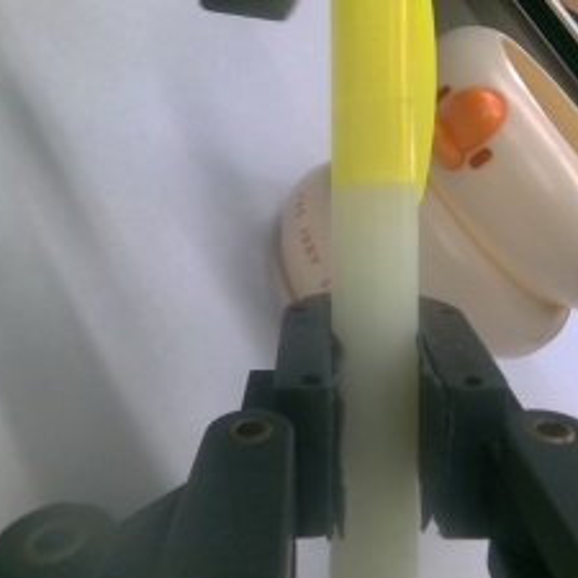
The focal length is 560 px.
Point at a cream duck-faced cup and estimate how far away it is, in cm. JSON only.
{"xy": [533, 242], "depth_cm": 14.8}
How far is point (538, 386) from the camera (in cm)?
29.2
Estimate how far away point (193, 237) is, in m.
0.182
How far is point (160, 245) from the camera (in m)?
0.170
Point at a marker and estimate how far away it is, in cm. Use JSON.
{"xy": [376, 319], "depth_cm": 8.5}
